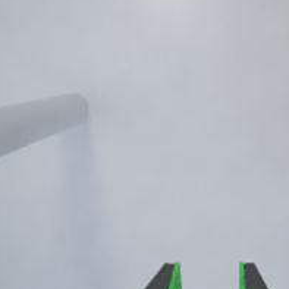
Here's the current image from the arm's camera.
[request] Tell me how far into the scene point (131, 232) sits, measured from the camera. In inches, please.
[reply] 42.5
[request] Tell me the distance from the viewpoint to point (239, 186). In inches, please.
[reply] 38.6
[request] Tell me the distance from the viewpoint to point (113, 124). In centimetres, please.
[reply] 102.5
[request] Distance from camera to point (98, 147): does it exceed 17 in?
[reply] Yes.
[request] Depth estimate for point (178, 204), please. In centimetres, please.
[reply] 103.0
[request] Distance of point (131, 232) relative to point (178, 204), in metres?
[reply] 0.167
